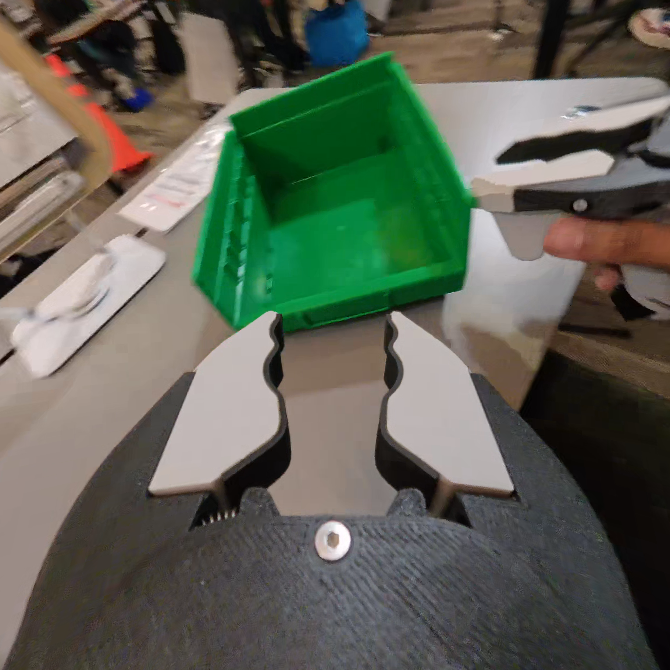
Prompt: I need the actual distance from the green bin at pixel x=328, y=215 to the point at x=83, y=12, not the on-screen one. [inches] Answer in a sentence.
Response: Going straight from the green bin at pixel x=328, y=215 to the point at x=83, y=12 covers 192.8 in.

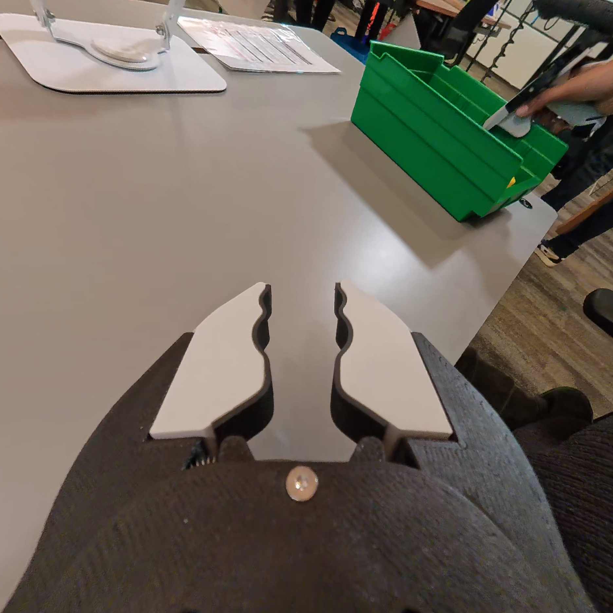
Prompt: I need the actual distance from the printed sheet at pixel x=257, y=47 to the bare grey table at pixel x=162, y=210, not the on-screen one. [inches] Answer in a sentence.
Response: Going straight from the printed sheet at pixel x=257, y=47 to the bare grey table at pixel x=162, y=210 covers 19.5 in.

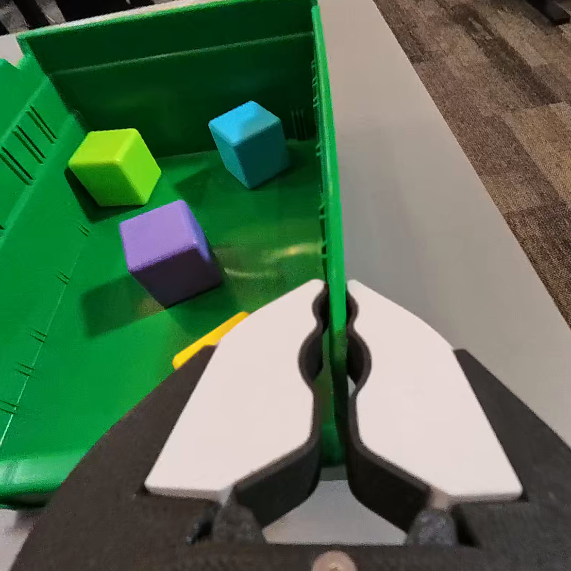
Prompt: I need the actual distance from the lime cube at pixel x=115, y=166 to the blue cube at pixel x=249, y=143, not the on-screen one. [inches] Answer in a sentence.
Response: Going straight from the lime cube at pixel x=115, y=166 to the blue cube at pixel x=249, y=143 covers 3.8 in.

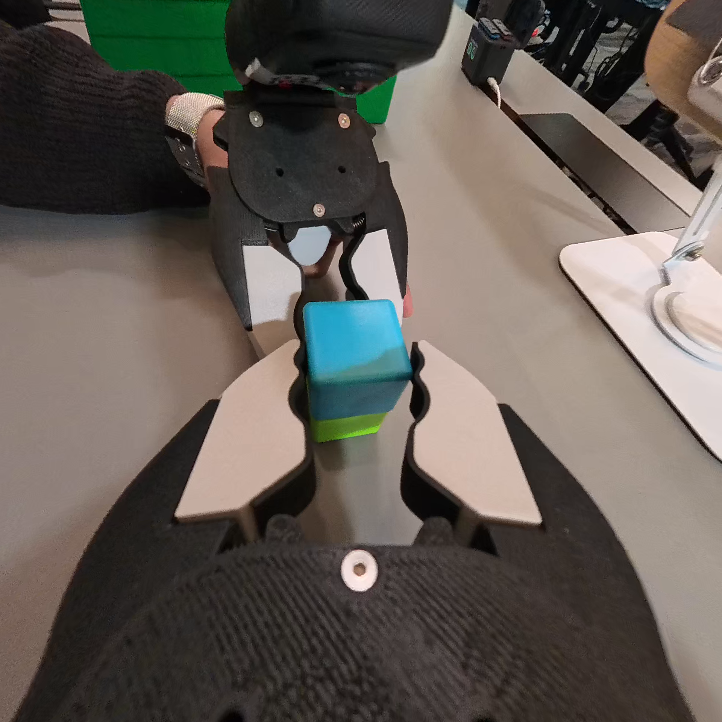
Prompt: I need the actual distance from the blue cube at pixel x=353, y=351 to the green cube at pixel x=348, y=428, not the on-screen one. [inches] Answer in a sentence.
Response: Going straight from the blue cube at pixel x=353, y=351 to the green cube at pixel x=348, y=428 covers 2.4 in.

